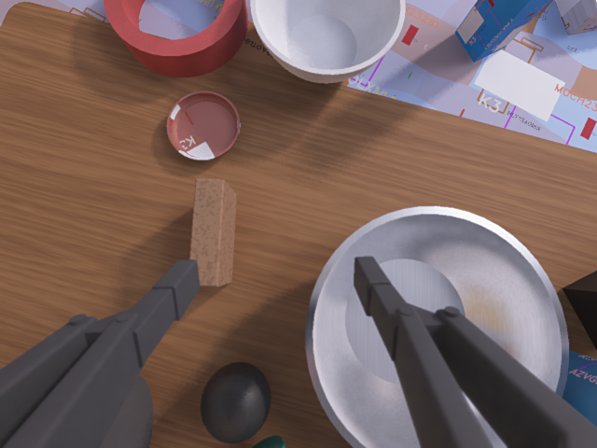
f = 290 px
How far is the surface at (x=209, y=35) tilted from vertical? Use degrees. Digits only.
90
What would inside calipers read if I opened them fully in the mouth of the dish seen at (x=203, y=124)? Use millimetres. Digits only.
51
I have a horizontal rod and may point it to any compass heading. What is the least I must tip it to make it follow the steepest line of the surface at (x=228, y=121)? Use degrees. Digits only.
1
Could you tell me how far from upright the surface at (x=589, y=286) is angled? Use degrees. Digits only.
1
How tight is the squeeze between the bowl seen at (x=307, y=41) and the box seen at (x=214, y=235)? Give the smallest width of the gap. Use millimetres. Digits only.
86
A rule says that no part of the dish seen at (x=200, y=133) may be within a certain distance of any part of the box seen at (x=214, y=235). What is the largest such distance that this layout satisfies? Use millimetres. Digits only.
24
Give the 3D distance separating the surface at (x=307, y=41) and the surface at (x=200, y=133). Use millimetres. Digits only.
113
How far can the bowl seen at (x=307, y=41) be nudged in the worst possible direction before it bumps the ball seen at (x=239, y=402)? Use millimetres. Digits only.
190
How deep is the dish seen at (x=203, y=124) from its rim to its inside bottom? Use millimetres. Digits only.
7
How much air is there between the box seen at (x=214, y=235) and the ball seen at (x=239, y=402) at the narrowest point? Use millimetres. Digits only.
50
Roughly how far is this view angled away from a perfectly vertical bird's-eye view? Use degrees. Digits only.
8
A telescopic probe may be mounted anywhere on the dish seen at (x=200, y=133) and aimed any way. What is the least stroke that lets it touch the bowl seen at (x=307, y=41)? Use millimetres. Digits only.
44
